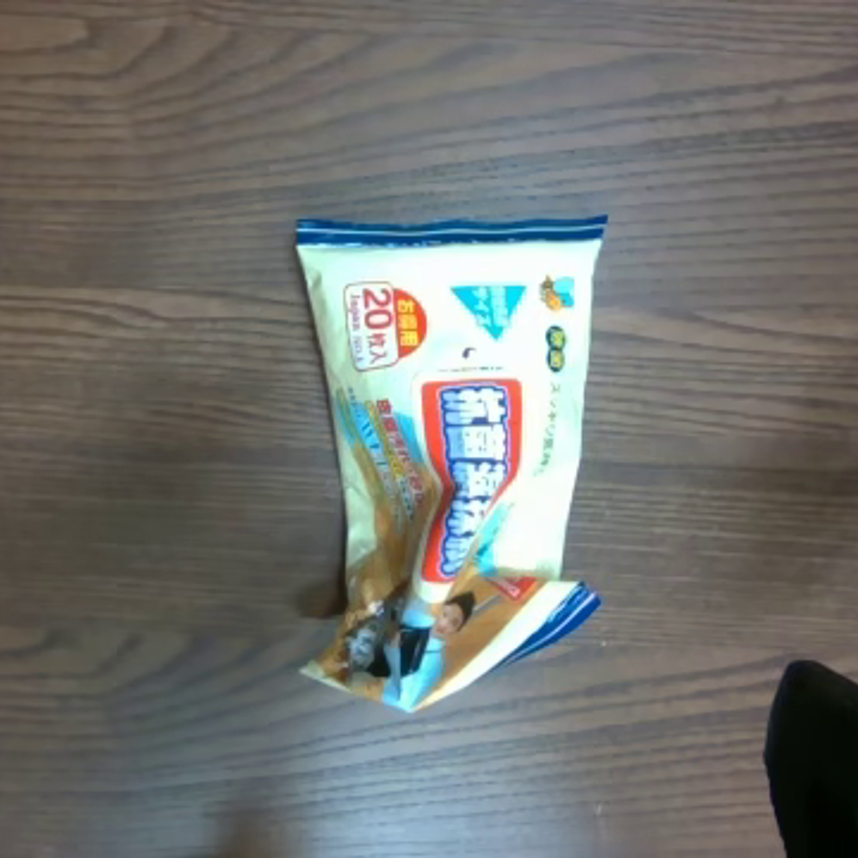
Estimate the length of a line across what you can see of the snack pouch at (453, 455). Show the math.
Actual size ≈ 20.2 cm
Opposite edges: (451, 222), (456, 689)
Size in pixels = √((456 − 451)² + (689 − 222)²) = 467 px
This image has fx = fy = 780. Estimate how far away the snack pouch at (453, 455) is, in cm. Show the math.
Distance from the camera = focal length × actual size / size in pixels = 780 × 20.2 / 467 = 33.7 cm
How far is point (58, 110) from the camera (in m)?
0.353
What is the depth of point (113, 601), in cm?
36.5
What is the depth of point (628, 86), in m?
0.359
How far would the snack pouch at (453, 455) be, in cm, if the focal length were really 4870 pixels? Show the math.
Distance from the camera = focal length × actual size / size in pixels = 4870 × 20.2 / 467 = 210.7 cm
